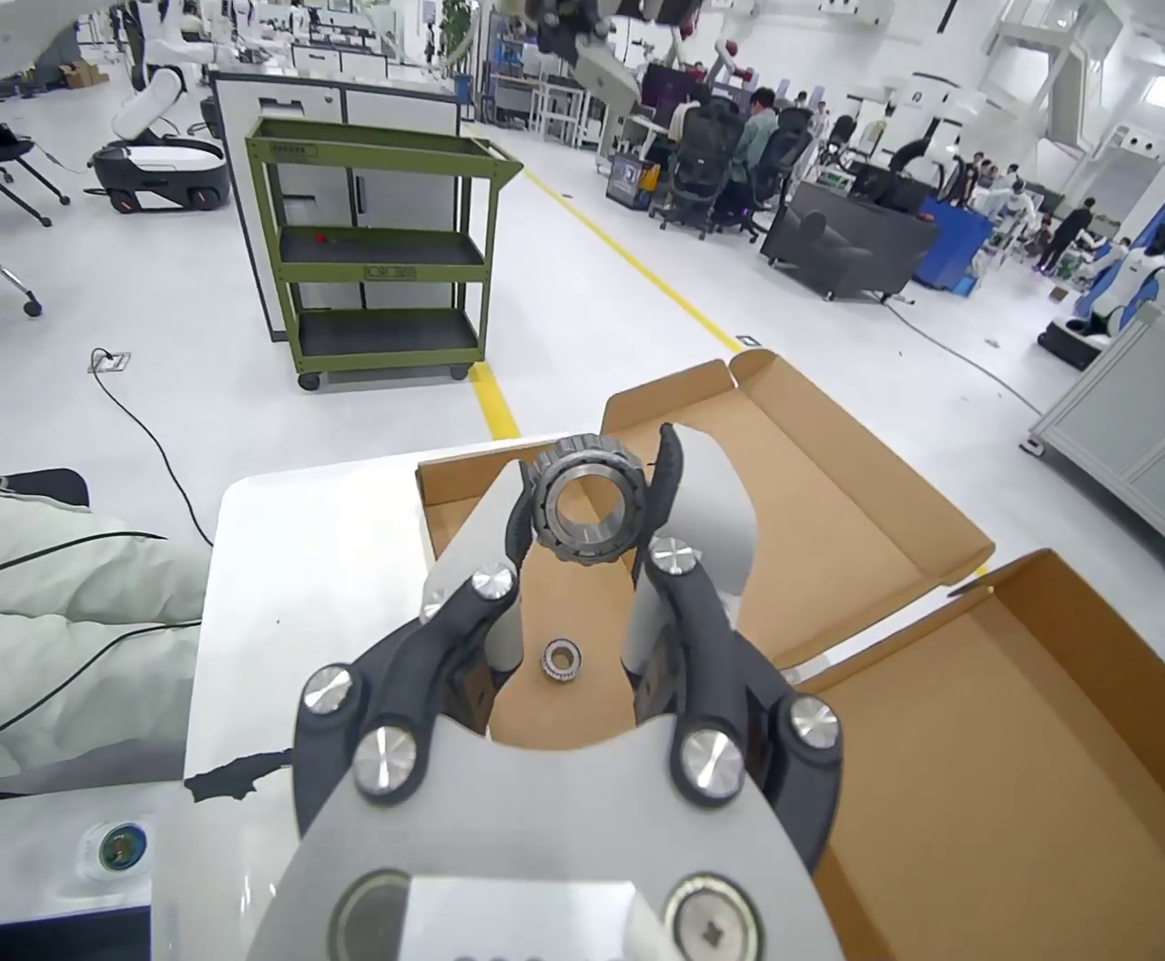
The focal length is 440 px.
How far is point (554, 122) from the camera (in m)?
4.43
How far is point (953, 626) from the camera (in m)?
0.30
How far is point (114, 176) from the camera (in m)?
2.07
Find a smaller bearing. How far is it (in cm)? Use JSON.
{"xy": [563, 657], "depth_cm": 41.3}
